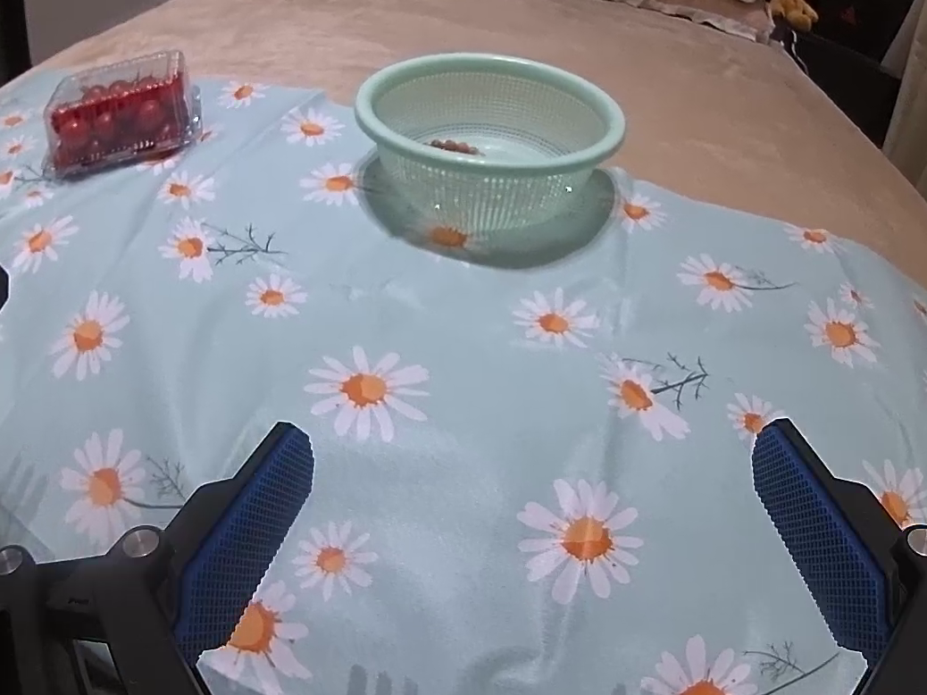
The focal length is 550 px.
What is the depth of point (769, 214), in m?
0.496
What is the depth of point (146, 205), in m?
0.349
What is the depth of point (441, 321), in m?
0.329
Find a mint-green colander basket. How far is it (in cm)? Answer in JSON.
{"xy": [538, 128], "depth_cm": 50.4}
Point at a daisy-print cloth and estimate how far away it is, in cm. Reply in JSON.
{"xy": [534, 587], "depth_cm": 21.1}
